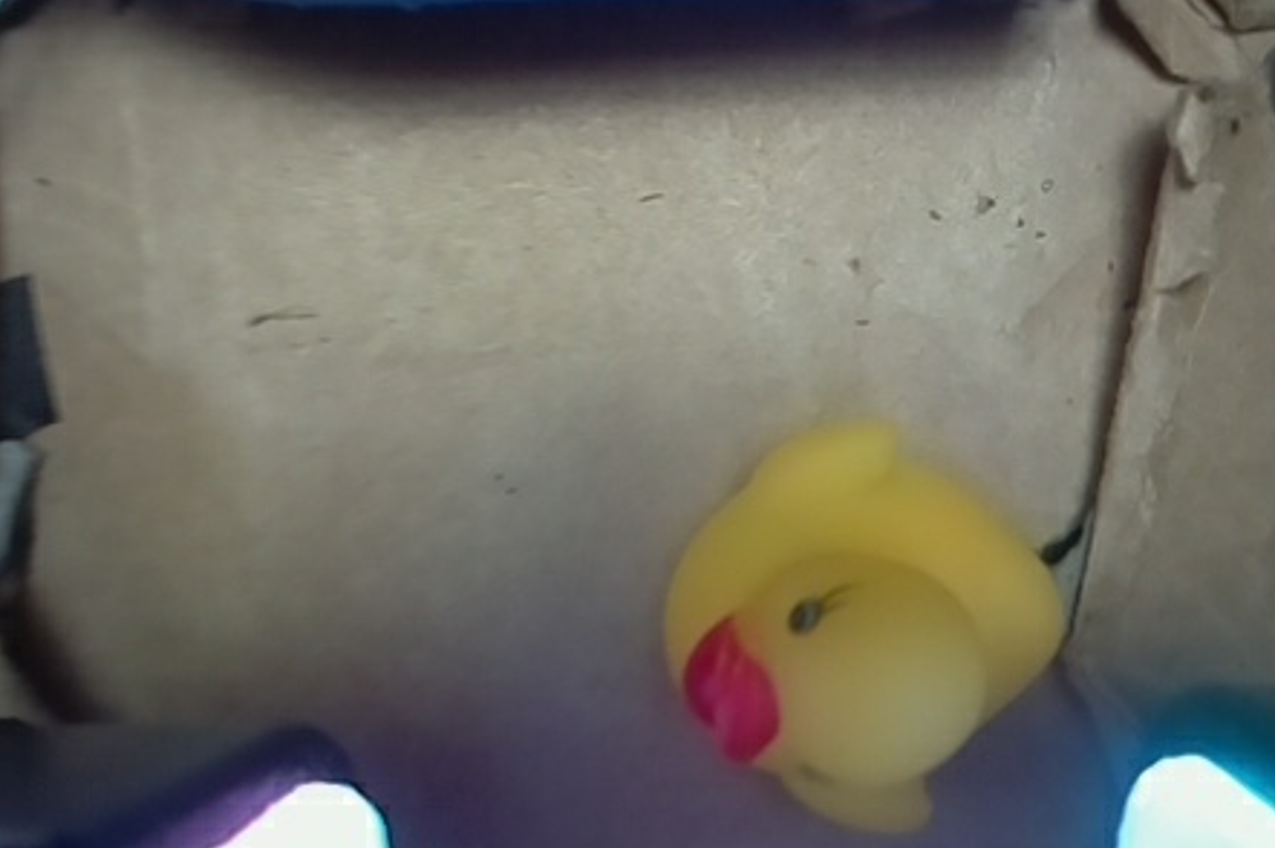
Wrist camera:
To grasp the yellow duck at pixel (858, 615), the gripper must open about 1 inch.
